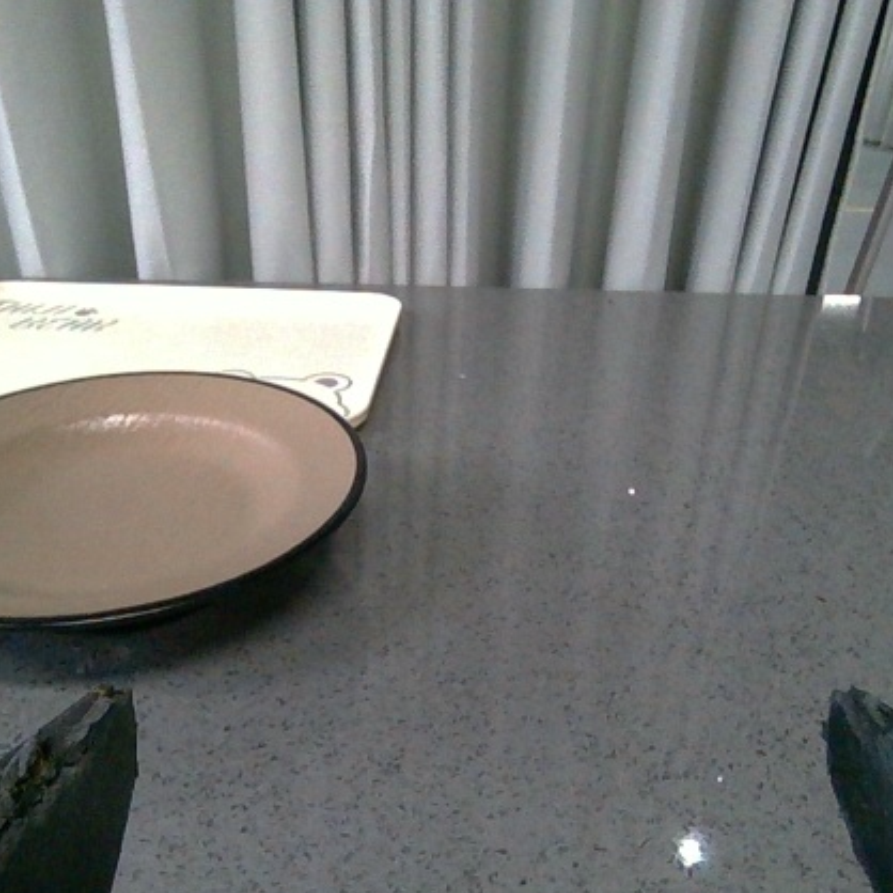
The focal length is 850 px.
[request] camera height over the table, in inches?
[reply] 8.6 inches
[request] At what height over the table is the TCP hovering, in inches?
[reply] 5.8 inches
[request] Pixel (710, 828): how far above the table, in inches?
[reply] 0.0 inches
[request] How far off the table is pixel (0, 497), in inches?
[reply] 1.0 inches
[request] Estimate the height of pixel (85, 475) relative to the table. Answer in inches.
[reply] 0.9 inches
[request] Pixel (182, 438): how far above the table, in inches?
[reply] 1.2 inches
